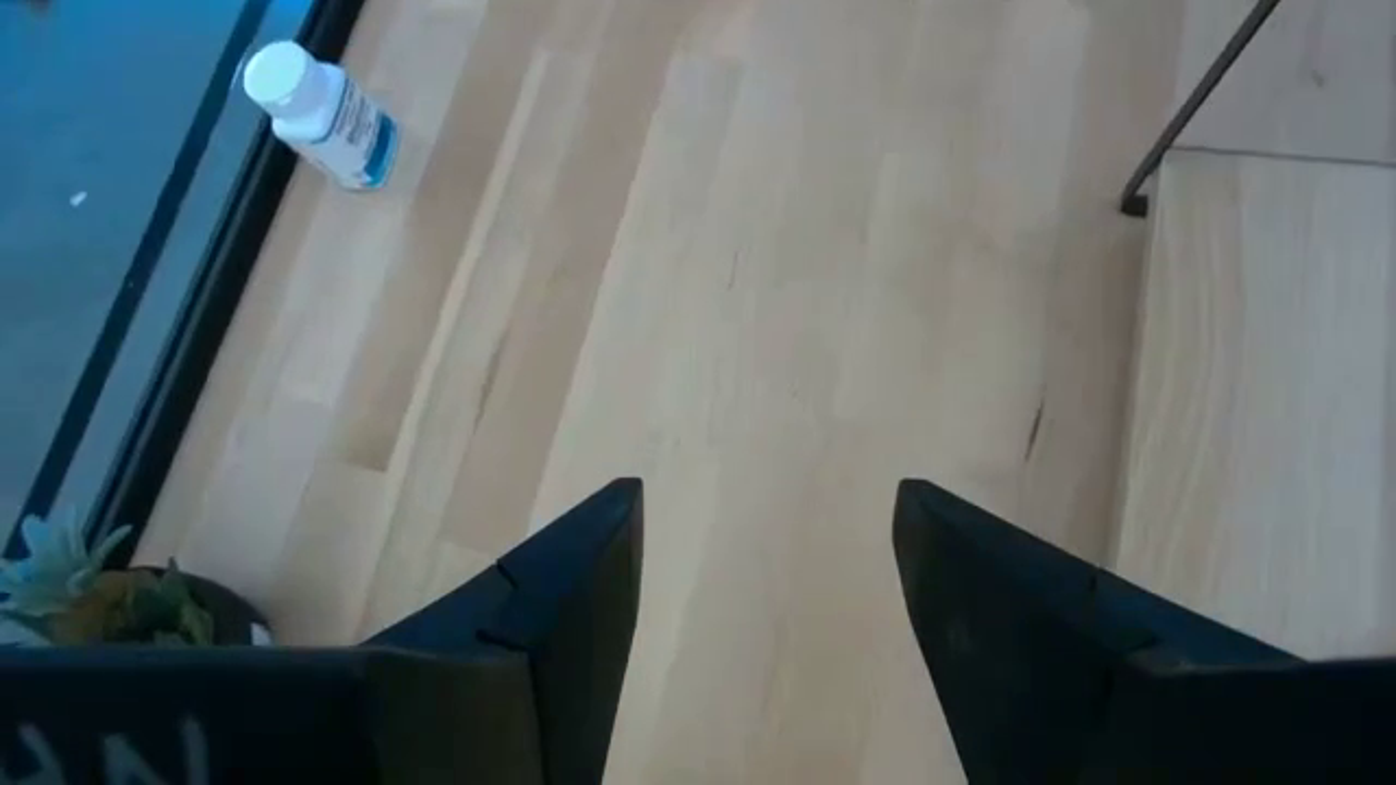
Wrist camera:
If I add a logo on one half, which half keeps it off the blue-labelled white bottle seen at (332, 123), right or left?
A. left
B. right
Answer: B. right
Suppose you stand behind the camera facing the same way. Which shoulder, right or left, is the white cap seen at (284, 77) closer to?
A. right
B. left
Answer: B. left
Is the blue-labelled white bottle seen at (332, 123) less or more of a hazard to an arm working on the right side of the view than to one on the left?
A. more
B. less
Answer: B. less
